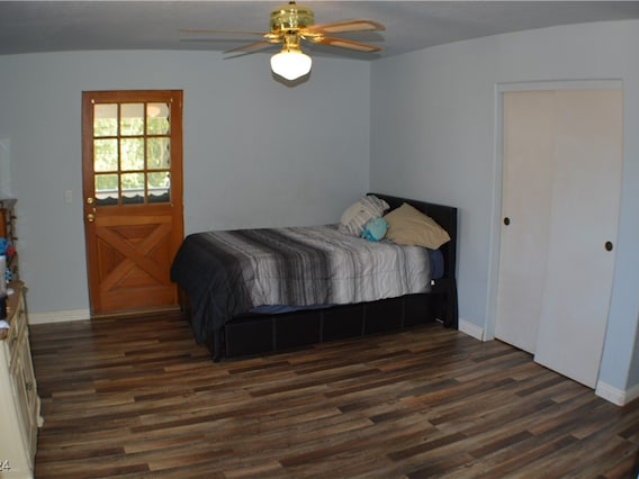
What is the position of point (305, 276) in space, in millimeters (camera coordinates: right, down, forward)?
(-110, 283, 4370)

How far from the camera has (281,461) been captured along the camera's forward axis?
2982mm

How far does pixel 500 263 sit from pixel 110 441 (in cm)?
318

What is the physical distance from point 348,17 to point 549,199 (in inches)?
77.3

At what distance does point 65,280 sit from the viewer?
5.12 metres

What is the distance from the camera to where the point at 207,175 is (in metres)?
5.46

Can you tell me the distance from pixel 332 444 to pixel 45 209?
3.41 meters

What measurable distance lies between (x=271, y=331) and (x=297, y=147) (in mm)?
2224

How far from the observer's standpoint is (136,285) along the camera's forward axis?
539cm

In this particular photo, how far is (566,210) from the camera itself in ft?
13.1

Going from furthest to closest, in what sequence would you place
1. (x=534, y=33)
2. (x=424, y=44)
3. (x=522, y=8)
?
(x=424, y=44) → (x=534, y=33) → (x=522, y=8)

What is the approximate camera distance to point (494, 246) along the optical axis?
15.1 feet

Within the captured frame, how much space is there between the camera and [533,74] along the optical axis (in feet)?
13.5

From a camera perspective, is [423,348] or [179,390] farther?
[423,348]

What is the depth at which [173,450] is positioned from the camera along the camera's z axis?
10.0 feet

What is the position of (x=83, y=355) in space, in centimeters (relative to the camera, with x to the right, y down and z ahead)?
(-183, 90, 433)

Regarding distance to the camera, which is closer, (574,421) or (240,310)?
(574,421)

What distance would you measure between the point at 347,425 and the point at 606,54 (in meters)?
2.81

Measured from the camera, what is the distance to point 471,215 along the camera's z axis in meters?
4.75

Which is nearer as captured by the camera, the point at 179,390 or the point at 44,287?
the point at 179,390

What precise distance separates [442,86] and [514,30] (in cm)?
91

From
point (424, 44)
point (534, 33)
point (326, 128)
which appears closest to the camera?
point (534, 33)

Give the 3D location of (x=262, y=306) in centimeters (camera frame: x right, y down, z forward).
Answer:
(-43, 50, 423)
